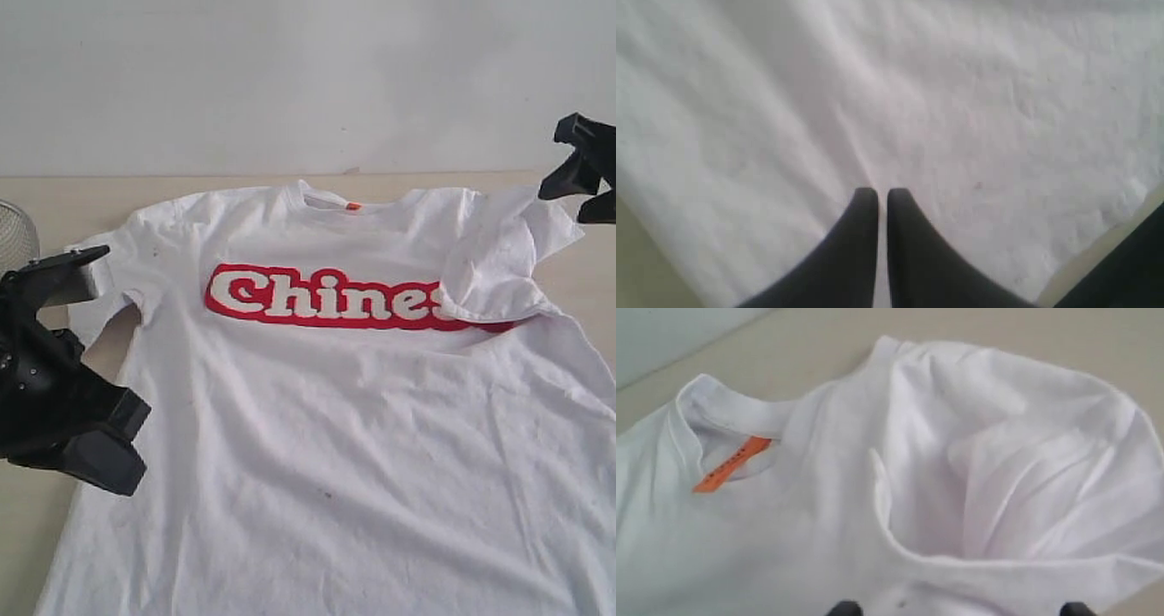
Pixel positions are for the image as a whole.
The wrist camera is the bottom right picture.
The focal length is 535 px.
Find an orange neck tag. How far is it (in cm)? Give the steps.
Position in the image: (730, 463)
Edges: (697, 492), (765, 437)
Size in pixels = √((765 − 697)² + (492 − 437)²) = 87 px
True size ≈ 5.1 cm
Distance = focal length × true size ÷ size in pixels = 535 × 5.1 ÷ 87 = 31.4 cm
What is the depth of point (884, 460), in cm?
24.9
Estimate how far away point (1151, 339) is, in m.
0.21
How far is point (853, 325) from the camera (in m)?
0.31
